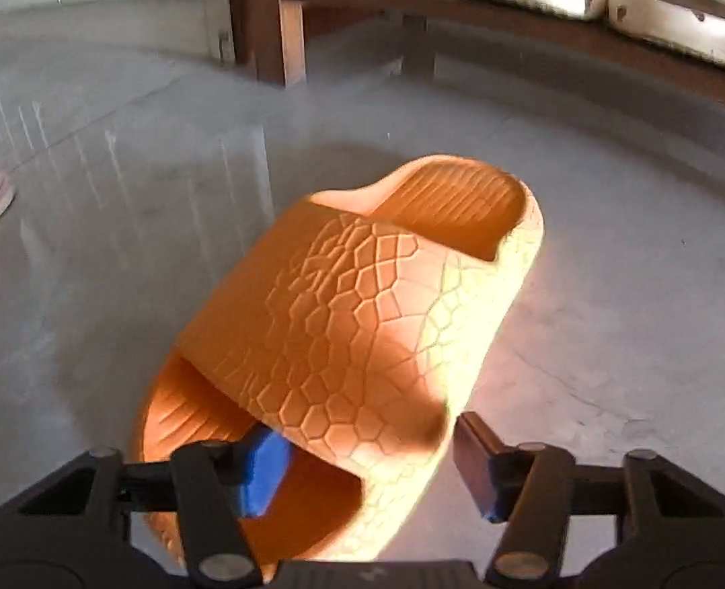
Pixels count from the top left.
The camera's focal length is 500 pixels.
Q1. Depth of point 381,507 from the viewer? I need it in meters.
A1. 0.12

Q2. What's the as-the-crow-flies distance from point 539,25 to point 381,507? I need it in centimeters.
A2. 31

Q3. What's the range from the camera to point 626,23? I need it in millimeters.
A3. 264

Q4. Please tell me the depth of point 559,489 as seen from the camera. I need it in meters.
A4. 0.08

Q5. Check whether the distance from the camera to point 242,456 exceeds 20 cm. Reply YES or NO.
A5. NO

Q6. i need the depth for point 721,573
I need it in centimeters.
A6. 4

